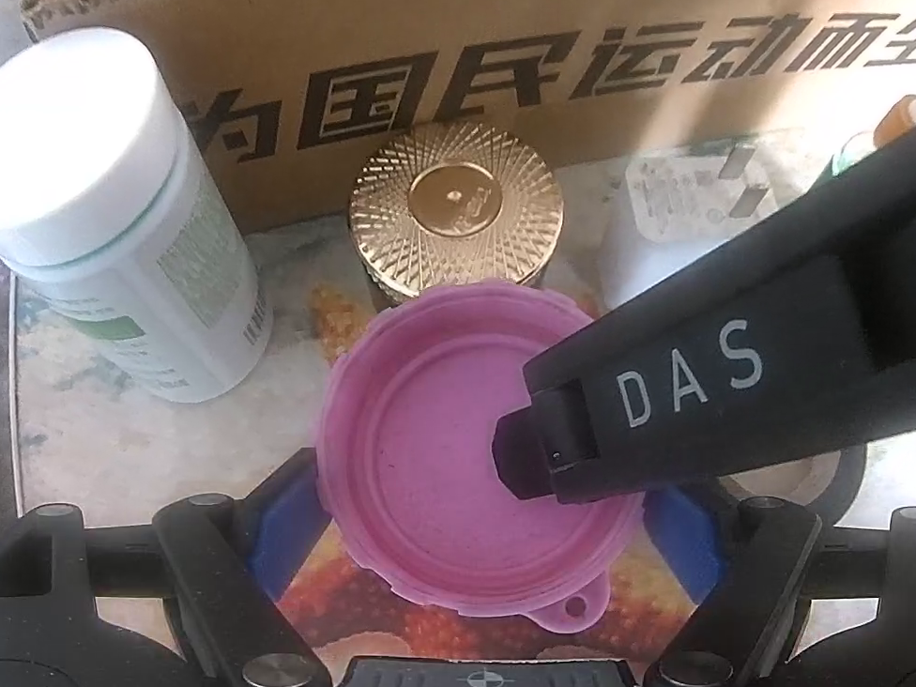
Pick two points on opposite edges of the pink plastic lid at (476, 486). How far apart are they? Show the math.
Real span: about 6.5 cm
Edge pixels: (450, 610), (520, 288)
Apparent span = sqrt((520 - 450)^2 + (610 - 288)^2) = 330 px
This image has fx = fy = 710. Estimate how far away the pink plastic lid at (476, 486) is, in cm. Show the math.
Distance from the camera = focal length * real span / apparent span = 710 * 6.5 / 330 = 14.0 cm
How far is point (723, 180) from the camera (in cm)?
17.8
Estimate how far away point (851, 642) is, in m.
0.061
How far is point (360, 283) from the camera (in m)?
0.211
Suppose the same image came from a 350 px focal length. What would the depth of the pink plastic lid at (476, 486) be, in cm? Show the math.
Distance from the camera = focal length * real span / apparent span = 350 * 6.5 / 330 = 6.9 cm
